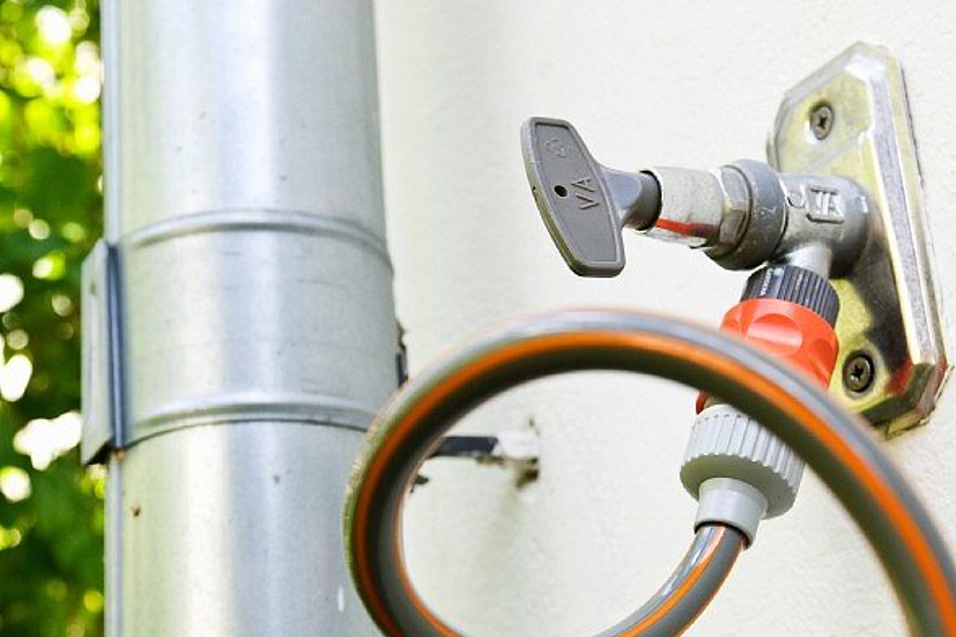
Q1. What's the depth to the metal wall mounting plate at column 896, row 244?
A: 0.82 m
B: 0.40 m
A1. A: 0.82 m

Q2. What's the distance from my viewpoint to the outdoor tap at column 735, row 239?
A: 0.43 m
B: 0.78 m
A2. B: 0.78 m

Q3. Say the depth of the grey plastic hose coupling at column 735, row 439.
A: 0.42 m
B: 0.70 m
C: 0.25 m
A3. B: 0.70 m

Q4. Work out how far the spot at column 117, row 285 is from the camera's viewpoint.
A: 0.57 m
B: 0.99 m
A4. B: 0.99 m

Q5. Which is at less depth: the grey handle lever at column 573, row 197 or the spot at column 864, row 155?
A: the spot at column 864, row 155
B: the grey handle lever at column 573, row 197
A5. B: the grey handle lever at column 573, row 197

Q6. how far away is the spot at column 234, row 395 from the camera in this shot
A: 2.73 m
B: 0.94 m
C: 1.34 m
D: 1.91 m
A6. B: 0.94 m

